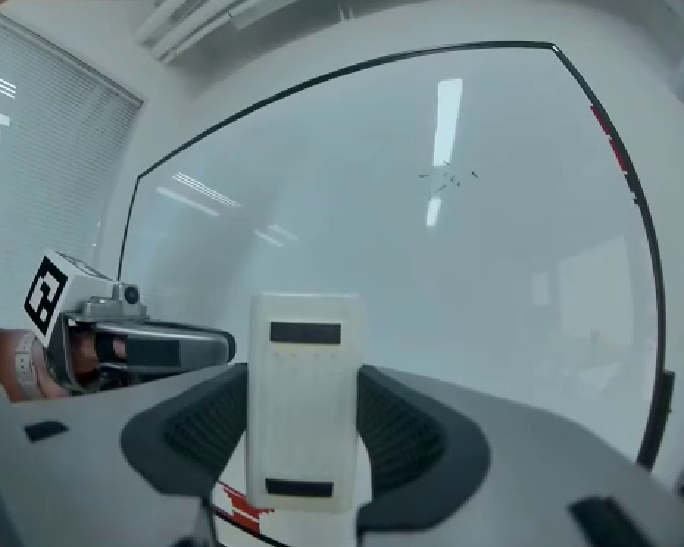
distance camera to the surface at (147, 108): 30.7 inches
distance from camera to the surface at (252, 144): 15.3 inches
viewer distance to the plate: not in this picture
